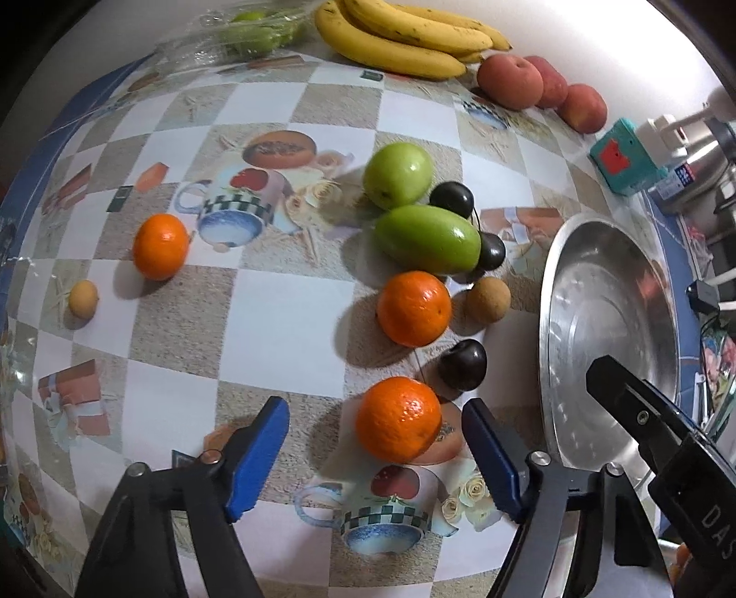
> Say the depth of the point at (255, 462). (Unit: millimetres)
73 millimetres
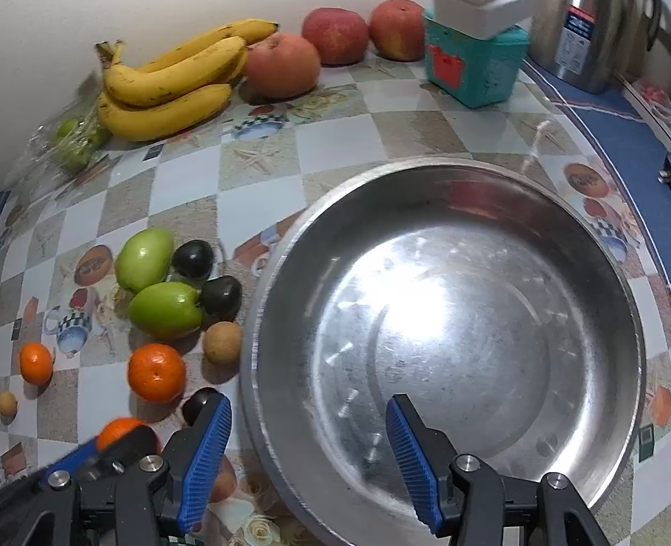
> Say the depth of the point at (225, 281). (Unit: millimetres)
189 millimetres
